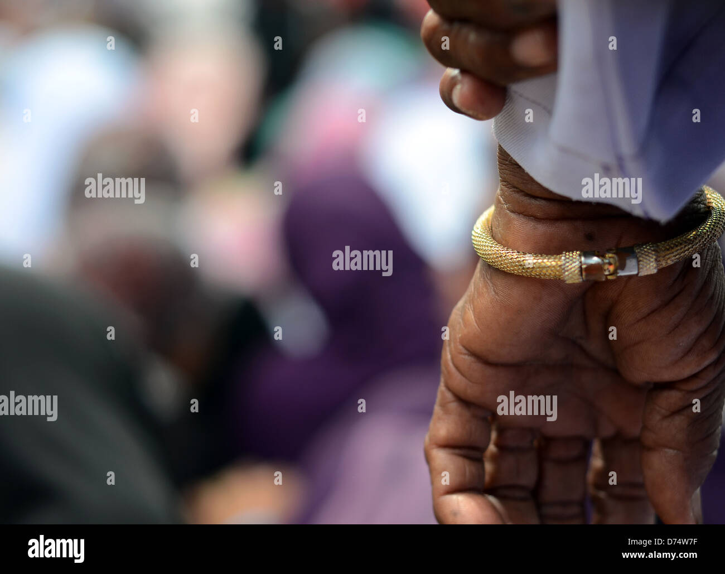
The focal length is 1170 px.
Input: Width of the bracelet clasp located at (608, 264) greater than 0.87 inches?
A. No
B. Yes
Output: A. No
